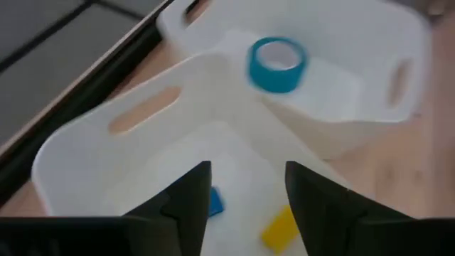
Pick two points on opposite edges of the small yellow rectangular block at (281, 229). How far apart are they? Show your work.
Real size ≈ 1.8 cm
Edge pixels: (273, 222), (292, 238)
Size in pixels = √((292 - 273)² + (238 - 222)²) = 25 px
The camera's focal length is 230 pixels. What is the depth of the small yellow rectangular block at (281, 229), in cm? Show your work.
Depth = focal length × real size / size in pixels = 230 × 1.8 / 25 = 16.6 cm
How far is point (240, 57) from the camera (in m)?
0.275
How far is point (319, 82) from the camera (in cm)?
25.8
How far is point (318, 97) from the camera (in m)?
0.247
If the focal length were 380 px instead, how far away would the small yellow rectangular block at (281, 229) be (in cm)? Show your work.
Depth = focal length × real size / size in pixels = 380 × 1.8 / 25 = 27.4 cm
